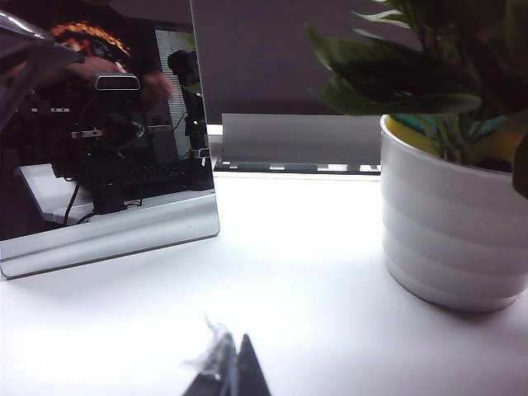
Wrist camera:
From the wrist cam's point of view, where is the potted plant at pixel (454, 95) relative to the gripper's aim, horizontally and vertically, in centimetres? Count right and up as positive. 9.8, 3.4
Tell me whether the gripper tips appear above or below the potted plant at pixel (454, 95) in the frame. below
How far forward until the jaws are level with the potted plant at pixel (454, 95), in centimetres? 12.2
